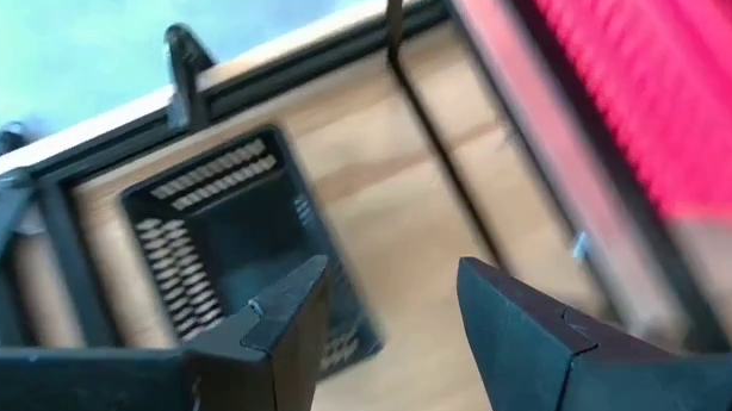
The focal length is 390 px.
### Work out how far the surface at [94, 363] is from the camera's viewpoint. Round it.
~3cm

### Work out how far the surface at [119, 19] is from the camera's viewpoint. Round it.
~119cm

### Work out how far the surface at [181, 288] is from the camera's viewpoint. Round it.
~25cm

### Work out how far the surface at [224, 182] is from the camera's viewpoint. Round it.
~28cm

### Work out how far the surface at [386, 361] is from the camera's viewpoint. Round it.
~27cm

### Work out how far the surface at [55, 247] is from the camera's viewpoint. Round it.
~27cm

